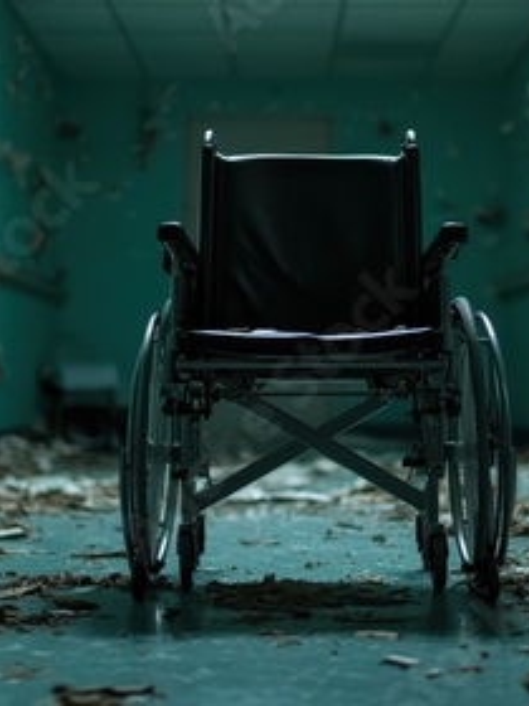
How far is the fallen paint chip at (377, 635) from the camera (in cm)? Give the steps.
Endpoints: (354, 632), (399, 636)
Physical size: about 7.0 cm
Size in the image = sqrt((399 - 354)^2 + (636 - 632)^2) = 45 px
Focal length: about 1200 px
Distance = focal length * physical size / size in the image = 1200 * 7.0 / 45 = 186.7 cm
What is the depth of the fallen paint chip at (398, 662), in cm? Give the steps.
Endpoints: (382, 657), (418, 664)
Physical size: about 5.2 cm
Size in the image = sqrt((418 - 382)^2 + (664 - 657)^2) = 37 px
Distance = focal length * physical size / size in the image = 1200 * 5.2 / 37 = 168.6 cm
